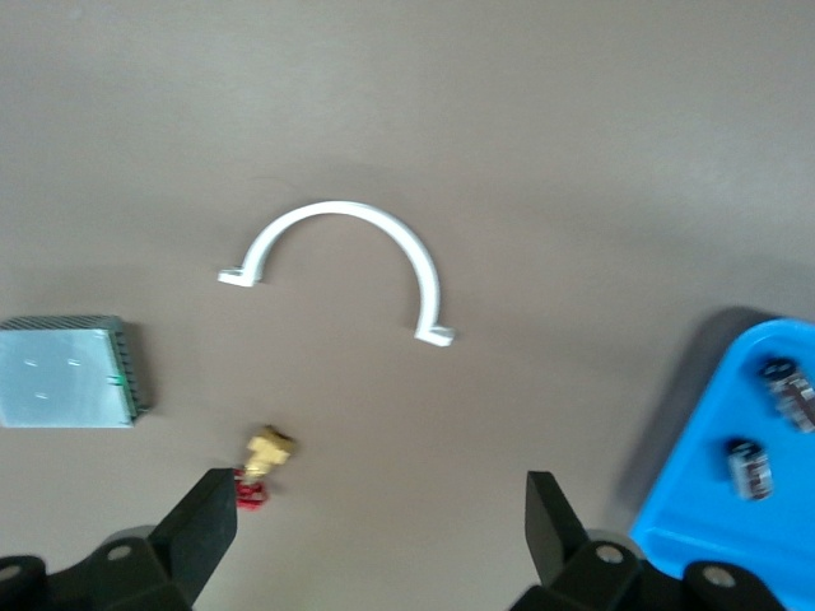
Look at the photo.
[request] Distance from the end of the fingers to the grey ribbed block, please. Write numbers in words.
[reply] four hundred five millimetres
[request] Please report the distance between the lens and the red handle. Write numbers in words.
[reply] four hundred eighty-three millimetres
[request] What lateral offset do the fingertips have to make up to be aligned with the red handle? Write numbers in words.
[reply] left: one hundred forty-five millimetres
